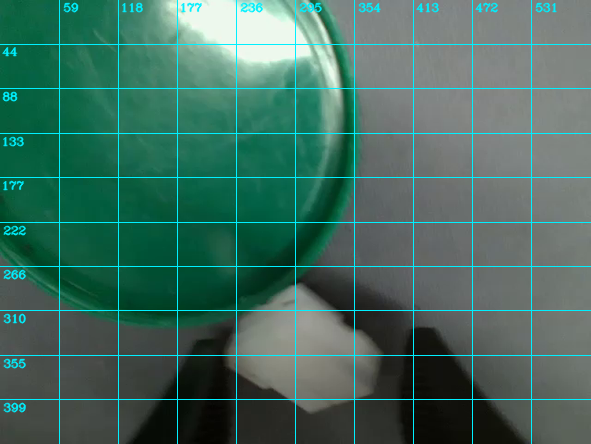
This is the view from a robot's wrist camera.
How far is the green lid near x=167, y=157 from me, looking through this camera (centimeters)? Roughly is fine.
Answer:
12
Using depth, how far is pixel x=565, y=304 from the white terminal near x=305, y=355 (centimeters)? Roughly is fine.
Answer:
6
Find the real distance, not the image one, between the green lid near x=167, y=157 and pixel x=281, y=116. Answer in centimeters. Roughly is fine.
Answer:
3
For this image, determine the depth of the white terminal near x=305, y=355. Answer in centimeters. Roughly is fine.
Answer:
12
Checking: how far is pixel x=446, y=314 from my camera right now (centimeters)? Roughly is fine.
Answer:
13
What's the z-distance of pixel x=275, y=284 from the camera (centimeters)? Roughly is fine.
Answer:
13
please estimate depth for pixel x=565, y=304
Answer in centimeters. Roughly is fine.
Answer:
13
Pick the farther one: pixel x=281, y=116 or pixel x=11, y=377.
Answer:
pixel x=11, y=377
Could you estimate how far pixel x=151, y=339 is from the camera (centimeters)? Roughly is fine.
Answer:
14
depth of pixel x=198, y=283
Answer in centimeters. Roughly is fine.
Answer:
13
